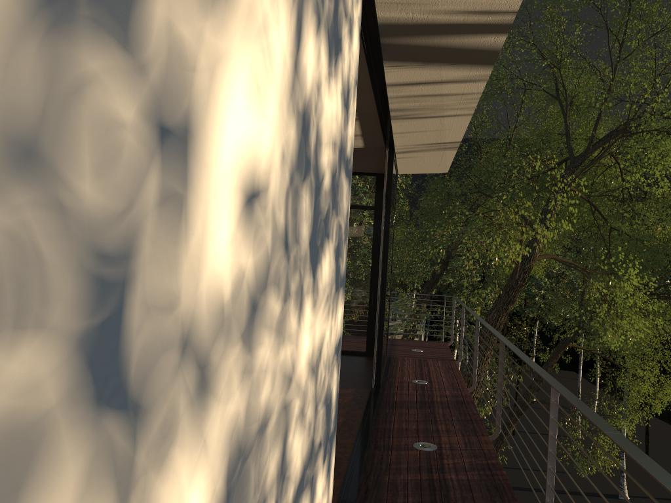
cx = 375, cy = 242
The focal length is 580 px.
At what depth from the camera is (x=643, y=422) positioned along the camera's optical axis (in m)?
49.3

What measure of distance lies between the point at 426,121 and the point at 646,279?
28.3 ft

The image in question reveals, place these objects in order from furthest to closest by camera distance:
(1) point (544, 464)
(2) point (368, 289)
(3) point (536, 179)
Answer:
(1) point (544, 464), (3) point (536, 179), (2) point (368, 289)

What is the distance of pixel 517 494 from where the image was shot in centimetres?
2898

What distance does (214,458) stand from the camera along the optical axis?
0.28m

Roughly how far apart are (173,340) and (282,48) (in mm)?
221

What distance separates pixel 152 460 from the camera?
0.21 metres

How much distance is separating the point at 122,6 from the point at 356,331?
7768mm

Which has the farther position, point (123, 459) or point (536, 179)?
point (536, 179)

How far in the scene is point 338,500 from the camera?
3161 mm

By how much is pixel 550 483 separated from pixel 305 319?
2794mm

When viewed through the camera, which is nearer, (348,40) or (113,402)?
(113,402)

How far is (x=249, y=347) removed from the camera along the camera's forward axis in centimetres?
34

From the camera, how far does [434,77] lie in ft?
12.6

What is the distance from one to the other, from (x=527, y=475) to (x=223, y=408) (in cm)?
3535

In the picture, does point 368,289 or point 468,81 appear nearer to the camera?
point 468,81

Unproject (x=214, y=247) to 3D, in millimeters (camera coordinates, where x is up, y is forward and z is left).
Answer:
(-2, 266, 74)

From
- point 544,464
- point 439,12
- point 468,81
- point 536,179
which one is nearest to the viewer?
point 439,12

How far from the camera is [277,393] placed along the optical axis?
42 centimetres

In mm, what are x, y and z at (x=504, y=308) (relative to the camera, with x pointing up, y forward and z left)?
(-1199, 10628, -2363)

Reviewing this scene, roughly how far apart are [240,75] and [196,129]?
0.22 feet

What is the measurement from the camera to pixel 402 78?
3.78 m

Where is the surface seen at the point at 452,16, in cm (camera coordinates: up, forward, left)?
(112, 287, -38)
